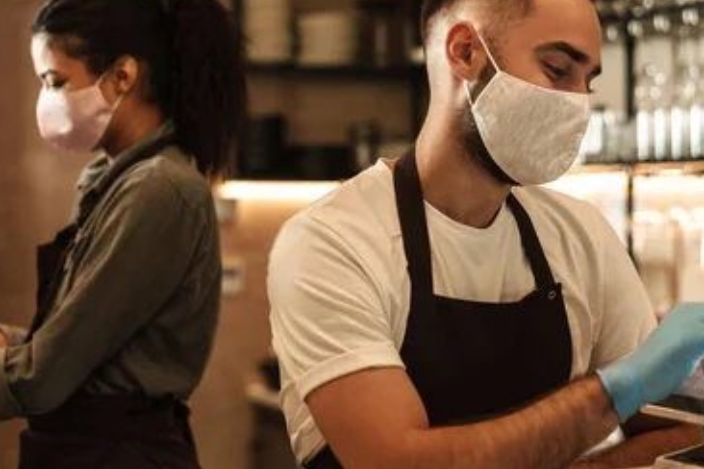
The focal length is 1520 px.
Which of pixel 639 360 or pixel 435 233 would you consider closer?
pixel 639 360

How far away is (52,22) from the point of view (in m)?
2.83

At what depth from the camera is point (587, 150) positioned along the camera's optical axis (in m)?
4.64

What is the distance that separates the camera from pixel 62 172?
4844mm

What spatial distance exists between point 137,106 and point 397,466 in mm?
1319

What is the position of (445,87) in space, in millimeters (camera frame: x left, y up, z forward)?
(-127, 201, 2088)

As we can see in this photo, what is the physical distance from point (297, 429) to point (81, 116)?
1069mm

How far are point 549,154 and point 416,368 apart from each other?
13.4 inches

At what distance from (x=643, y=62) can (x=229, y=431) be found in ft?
6.26

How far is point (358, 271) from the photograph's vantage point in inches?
75.8

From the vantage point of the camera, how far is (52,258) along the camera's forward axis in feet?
9.96

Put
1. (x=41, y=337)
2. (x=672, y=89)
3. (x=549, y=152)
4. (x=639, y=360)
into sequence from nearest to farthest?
(x=639, y=360), (x=549, y=152), (x=41, y=337), (x=672, y=89)

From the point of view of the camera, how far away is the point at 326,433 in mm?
1835

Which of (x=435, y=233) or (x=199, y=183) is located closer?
(x=435, y=233)

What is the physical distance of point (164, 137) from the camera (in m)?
2.85

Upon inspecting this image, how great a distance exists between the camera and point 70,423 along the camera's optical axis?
2678 millimetres

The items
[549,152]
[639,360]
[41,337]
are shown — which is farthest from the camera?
[41,337]

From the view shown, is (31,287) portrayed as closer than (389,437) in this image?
No

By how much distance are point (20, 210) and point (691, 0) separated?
214 centimetres

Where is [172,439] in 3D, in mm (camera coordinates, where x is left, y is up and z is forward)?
(320, -365, 2699)

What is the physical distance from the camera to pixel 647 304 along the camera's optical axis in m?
2.23

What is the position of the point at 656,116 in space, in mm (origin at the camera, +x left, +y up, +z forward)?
(-862, 335, 4336)

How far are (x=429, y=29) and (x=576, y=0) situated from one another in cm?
24
